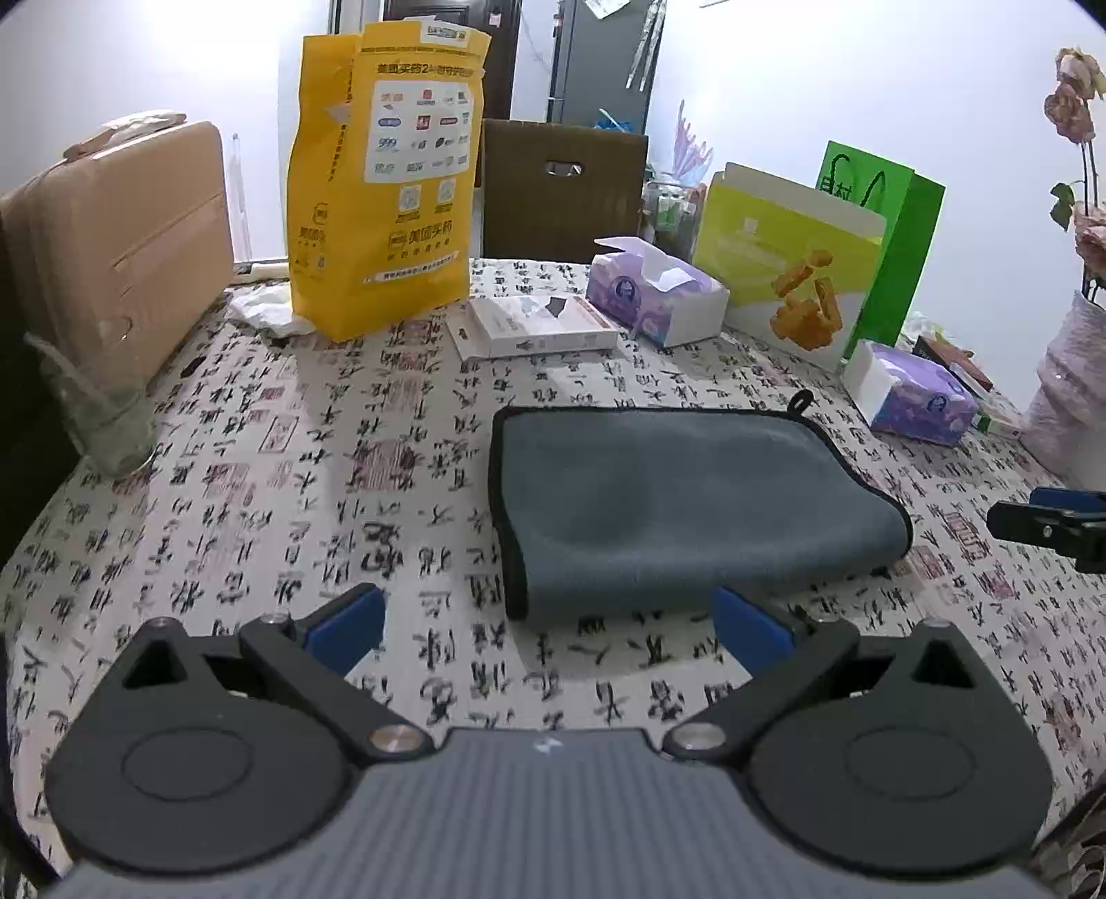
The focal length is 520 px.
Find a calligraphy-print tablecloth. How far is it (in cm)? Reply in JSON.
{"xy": [312, 498], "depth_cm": 31.6}
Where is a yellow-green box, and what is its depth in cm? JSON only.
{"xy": [782, 263], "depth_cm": 50.8}
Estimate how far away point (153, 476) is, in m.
0.307
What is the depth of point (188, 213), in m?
0.399
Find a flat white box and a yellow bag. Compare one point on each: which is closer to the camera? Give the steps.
Flat white box: at (533, 326), depth ≈ 47.9 cm
Yellow bag: at (388, 187), depth ≈ 38.3 cm
Comparison: 38.3 < 47.9
Closer to the camera: yellow bag
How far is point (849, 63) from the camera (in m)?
0.872
